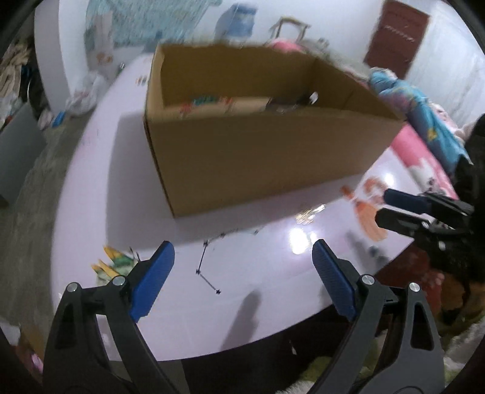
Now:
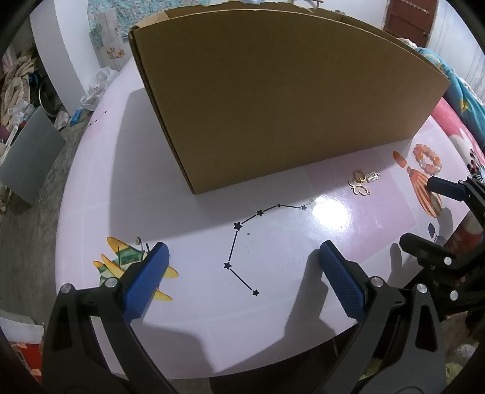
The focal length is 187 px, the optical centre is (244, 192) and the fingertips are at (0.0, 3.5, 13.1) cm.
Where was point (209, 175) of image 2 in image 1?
[186, 205]
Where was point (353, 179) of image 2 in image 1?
[300, 211]
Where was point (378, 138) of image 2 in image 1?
[329, 175]
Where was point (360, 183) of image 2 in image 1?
[305, 214]
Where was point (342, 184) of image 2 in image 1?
[289, 215]
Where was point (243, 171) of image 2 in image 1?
[211, 203]
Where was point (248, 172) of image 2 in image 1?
[216, 204]
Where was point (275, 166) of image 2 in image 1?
[237, 200]
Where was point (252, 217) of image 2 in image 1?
[216, 237]
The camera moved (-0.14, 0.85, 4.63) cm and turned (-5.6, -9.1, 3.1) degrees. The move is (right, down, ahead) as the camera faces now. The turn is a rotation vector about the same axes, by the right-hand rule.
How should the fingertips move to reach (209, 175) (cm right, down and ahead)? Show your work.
Same point in image 1: (186, 205)
Lens distortion: small
With the camera's turn undone = (186, 205) rotated by (5.6, 9.1, -3.1) degrees = (218, 189)
Disparity in y = 189 - 175 = 14 px
Pixels from centre = 189 - 192 = -3 px
Depth = (focal length × move down - pixels from centre × move ahead) / disparity = (187 × 0.85 - (-3) × 4.63) / 14 = (158.95 - (-13.89)) / 14 = 172.84 / 14 = 12.3 cm
Right of the camera = (x - centre x) × depth / focal length = (209 - 244) × 12.3 / 187 = -2.3 cm
Down from the camera = (y - centre y) × depth / focal length = (175 - 192) × 12.3 / 187 = -1.1 cm
From the fingertips = (right, down, depth) - fingertips = (-2.3, -1.1, 12.3) - (0.0, 3.5, 13.1) = (-2.3, -4.6, -0.8) cm
If I closed now, would that point be between the fingertips? no
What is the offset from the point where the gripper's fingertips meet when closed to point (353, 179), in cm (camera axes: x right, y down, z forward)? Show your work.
Same point in image 1: (300, 211)
Lens distortion: too large to triangulate
Depth by eye ≈ 14.1 cm
Right of the camera ≈ 9.5 cm
Down from the camera ≈ -1.1 cm
From the fingertips = (right, down, depth) - fingertips = (9.5, -1.1, 14.1) - (0.0, 3.5, 13.1) = (9.5, -4.6, 1.0) cm
If I closed now, would that point be between the fingertips? no
